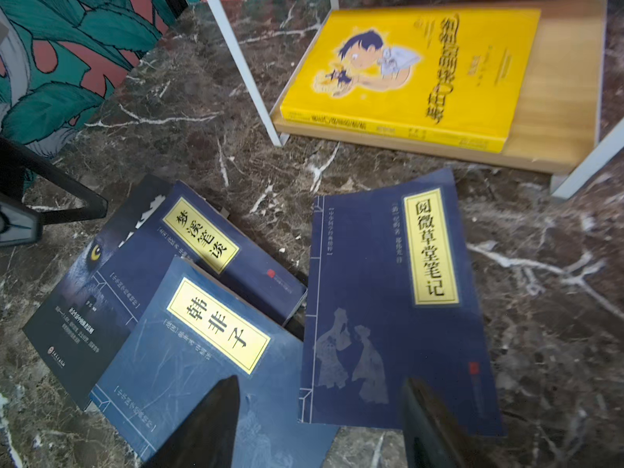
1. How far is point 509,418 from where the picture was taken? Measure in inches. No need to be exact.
Close to 7in.
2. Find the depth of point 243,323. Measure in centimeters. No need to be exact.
Roughly 22cm.
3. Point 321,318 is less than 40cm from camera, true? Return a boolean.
True
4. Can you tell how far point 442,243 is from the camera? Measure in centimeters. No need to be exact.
21cm from the camera.
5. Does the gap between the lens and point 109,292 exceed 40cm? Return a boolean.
False
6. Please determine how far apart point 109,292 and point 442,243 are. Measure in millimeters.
approx 313mm
